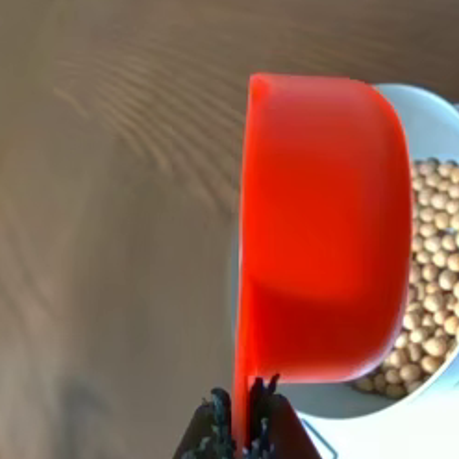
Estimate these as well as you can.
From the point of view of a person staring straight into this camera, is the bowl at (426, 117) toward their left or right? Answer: left
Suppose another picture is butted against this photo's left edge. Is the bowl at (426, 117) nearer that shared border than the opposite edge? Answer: no
